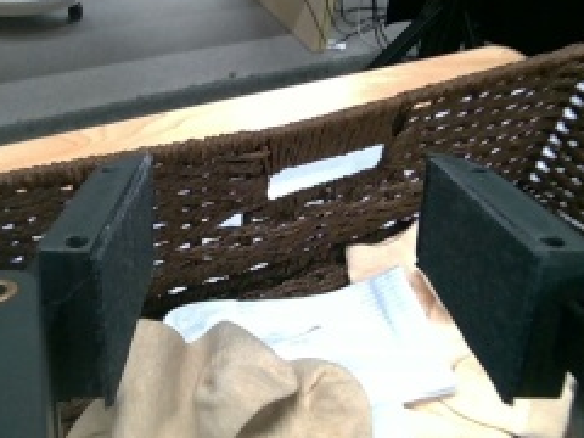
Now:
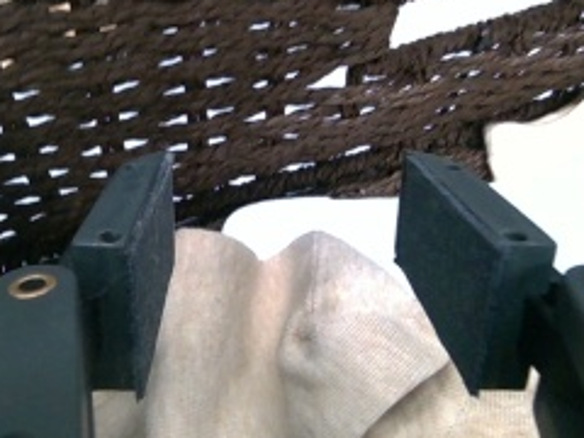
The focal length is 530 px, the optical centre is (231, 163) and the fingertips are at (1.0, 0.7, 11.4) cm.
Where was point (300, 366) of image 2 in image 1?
[205, 398]
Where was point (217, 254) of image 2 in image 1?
[157, 335]
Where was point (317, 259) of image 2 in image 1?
[220, 336]
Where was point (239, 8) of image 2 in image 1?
[171, 183]
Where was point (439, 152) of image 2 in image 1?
[316, 265]
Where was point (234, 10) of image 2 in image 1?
[168, 185]
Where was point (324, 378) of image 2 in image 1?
[219, 402]
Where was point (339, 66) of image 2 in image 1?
[236, 213]
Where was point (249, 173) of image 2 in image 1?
[181, 285]
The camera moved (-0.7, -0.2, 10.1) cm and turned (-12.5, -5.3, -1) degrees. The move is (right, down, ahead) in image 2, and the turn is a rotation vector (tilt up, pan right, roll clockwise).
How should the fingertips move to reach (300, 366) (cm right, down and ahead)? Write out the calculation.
In image 1: (205, 398)
Lens distortion: small
Corrected for the turn = (205, 398) rotated by (12.5, 5.3, 1) degrees = (251, 270)
Shift in y = 270 - 366 = -96 px
Pixels from centre = 270 - 163 = 107 px
Depth = (focal length * move down - pixels from centre * move ahead) / shift = (530 * (-0.2) - 107 * 10.1) / (-96) = (-106 - 1080.7) / (-96) = -1186.7 / (-96) = 12.4 cm
Right of the camera = (x - centre x) * depth / focal length = (300 - 231) * 12.4 / 530 = 1.6 cm
Down from the camera = (y - centre y) * depth / focal length = (366 - 163) * 12.4 / 530 = 4.7 cm
From the fingertips = (right, down, depth) - fingertips = (1.6, 4.7, 12.4) - (1.0, 0.7, 11.4) = (0.6, 4.0, 1.0) cm
Between the fingers? no
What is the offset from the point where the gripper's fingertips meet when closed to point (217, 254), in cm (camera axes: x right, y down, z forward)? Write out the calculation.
In image 1: (157, 335)
Lens distortion: small
Corrected for the turn = (157, 335) rotated by (12.5, 5.3, 1) degrees = (207, 212)
Shift in y = 212 - 254 = -42 px
Pixels from centre = 212 - 163 = 49 px
Depth = (focal length * move down - pixels from centre * move ahead) / shift = (530 * (-0.2) - 49 * 10.1) / (-42) = (-106 - 494.9) / (-42) = -600.9 / (-42) = 14.3 cm
Right of the camera = (x - centre x) * depth / focal length = (217 - 231) * 14.3 / 530 = -0.4 cm
Down from the camera = (y - centre y) * depth / focal length = (254 - 163) * 14.3 / 530 = 2.5 cm
From the fingertips = (right, down, depth) - fingertips = (-0.4, 2.5, 14.3) - (1.0, 0.7, 11.4) = (-1.4, 1.8, 2.9) cm
Between the fingers? no
